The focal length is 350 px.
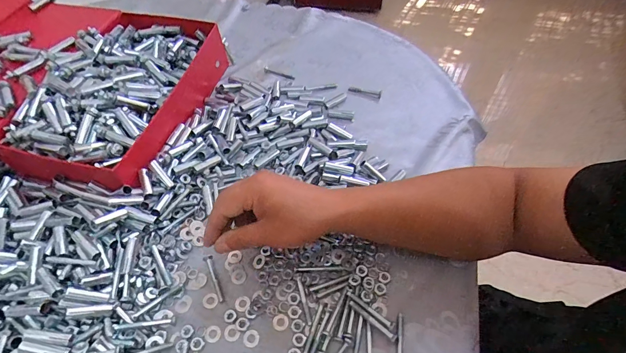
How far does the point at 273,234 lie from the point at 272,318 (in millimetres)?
99

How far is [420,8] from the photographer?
210.1 cm

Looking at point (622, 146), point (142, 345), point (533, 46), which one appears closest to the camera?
point (142, 345)

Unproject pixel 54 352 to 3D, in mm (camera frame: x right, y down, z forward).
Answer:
(-231, 157, 310)

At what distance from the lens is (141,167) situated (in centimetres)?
42.8

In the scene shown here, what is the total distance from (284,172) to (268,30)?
34.7 cm

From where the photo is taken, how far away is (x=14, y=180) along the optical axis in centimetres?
44.9

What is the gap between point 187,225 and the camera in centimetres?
42.7

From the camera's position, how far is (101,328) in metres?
0.341

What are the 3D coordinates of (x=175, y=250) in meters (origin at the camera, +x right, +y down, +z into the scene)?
(-0.159, 0.086, 0.404)

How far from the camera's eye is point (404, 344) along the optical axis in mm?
347

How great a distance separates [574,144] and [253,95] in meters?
1.795

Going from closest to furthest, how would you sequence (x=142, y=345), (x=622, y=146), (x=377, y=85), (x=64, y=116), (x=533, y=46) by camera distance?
(x=142, y=345), (x=64, y=116), (x=377, y=85), (x=622, y=146), (x=533, y=46)

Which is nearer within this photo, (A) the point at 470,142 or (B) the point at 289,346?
(B) the point at 289,346

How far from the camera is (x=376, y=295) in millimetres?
375

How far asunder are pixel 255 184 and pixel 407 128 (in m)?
0.290

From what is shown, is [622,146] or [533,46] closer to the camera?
[622,146]

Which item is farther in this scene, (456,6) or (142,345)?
(456,6)

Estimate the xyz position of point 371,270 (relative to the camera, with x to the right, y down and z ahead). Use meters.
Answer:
(0.065, 0.105, 0.392)

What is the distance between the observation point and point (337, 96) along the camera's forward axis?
55.4 cm

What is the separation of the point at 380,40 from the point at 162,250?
1.696 ft

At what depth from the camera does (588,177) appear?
1.076 feet

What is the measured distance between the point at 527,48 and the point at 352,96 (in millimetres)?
1867
